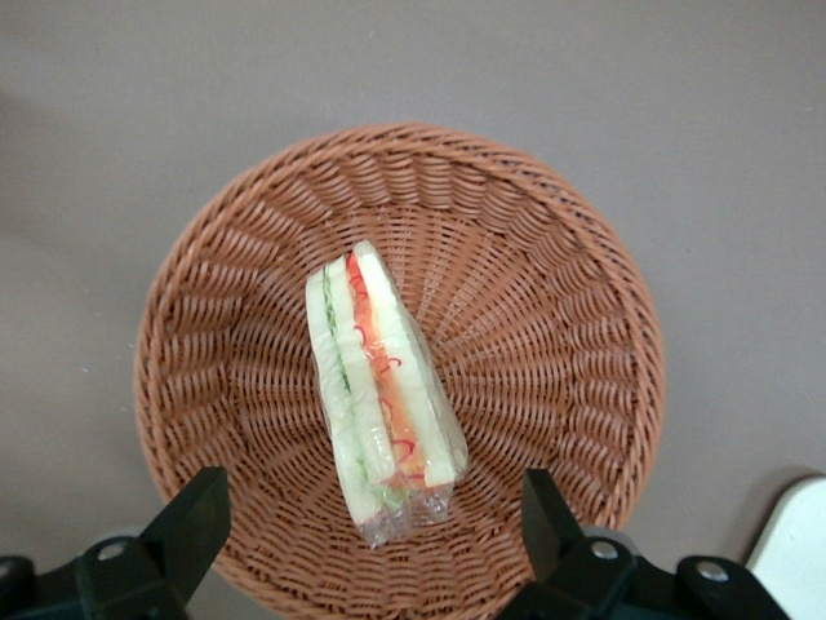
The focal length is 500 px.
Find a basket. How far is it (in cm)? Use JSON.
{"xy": [525, 293], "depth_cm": 31.0}
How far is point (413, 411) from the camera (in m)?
0.22
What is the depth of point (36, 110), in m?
0.31
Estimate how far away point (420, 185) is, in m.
0.29
